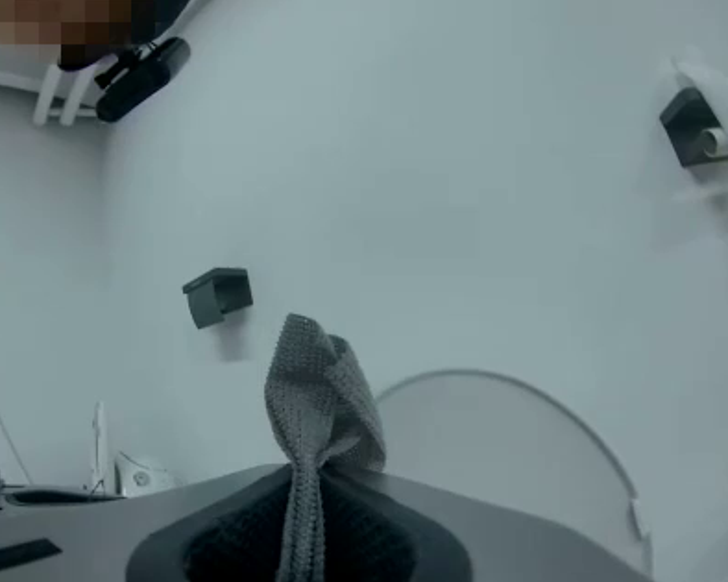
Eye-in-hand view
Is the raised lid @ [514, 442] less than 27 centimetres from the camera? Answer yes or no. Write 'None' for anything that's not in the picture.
Yes.
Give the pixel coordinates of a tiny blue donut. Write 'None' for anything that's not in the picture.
None
